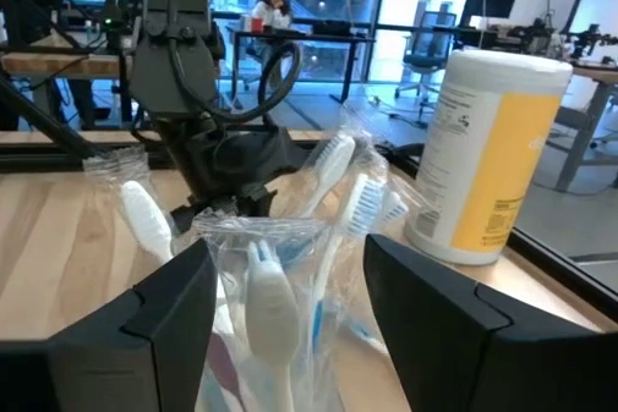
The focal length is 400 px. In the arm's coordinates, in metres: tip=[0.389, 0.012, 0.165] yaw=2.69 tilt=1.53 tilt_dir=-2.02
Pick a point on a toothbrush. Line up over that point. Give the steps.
Toothbrush: pixel (340, 154)
Spot straight below the gripper: below the picture
Gap right in the picture ~ 0.032 m
Gap up in the picture ~ 0.115 m
Picture right, in the arm's axes = (cos(yaw), sin(yaw)) = (cos(2.69), sin(2.69)) = (-0.900, 0.436)
Picture up, in the arm's axes = (-sin(yaw), cos(yaw)) = (-0.436, -0.900)
Move = gap right * picture right + gap up * picture up = 0.032 * (-0.900, 0.436) + 0.115 * (-0.436, -0.900) = (-0.079, -0.090) m
Target = tip + move = (0.389, 0.012) + (-0.079, -0.090) = (0.310, -0.078) m
Distance to move = sqrt((-0.079)**2 + (-0.090)**2) = 0.120 m
Lined up before the move (within 0.02 m)? 0.120 >= 0.02, so no
